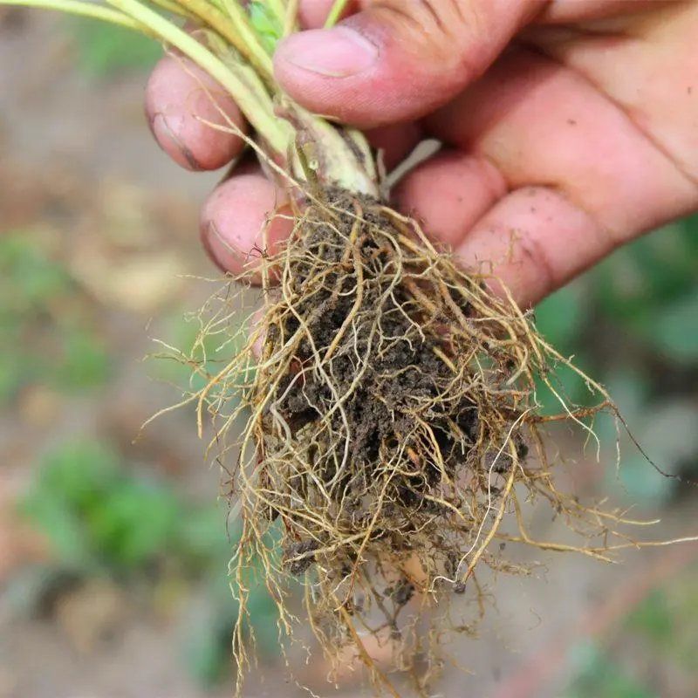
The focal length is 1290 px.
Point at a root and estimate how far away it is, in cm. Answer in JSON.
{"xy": [385, 436], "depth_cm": 22.7}
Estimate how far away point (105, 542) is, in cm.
33.5
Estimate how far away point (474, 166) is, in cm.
27.7
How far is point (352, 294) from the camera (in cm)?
23.1
